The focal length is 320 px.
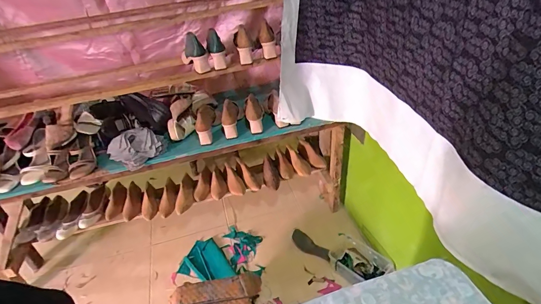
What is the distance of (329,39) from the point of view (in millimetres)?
1213

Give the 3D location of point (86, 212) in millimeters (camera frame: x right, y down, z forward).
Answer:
(-893, 294, 1548)

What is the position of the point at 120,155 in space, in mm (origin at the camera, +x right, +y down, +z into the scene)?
(-562, 12, 1192)

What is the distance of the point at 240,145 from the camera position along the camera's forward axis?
128.7 centimetres

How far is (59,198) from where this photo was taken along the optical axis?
157.1 centimetres

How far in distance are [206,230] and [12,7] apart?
4.187ft

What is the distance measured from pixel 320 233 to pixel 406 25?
1.124 m

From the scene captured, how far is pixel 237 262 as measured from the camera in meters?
1.541

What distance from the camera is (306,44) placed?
1215 millimetres

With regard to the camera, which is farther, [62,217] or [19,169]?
[62,217]

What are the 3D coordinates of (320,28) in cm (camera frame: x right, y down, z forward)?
(18.8, -46.1, 119.0)

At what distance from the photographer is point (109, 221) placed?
149.8 centimetres

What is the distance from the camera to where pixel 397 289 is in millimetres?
630

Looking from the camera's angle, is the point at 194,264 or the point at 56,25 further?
the point at 194,264

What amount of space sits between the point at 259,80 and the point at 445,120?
3.457ft

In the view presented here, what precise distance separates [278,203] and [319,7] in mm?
1071

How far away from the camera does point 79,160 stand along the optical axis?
1.209m

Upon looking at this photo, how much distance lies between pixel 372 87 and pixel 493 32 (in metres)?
0.616

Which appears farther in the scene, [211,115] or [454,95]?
[211,115]

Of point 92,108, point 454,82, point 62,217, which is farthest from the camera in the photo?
point 62,217

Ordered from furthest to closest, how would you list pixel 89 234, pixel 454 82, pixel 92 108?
pixel 89 234, pixel 92 108, pixel 454 82

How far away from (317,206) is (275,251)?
371 mm

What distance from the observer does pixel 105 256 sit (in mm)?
1648
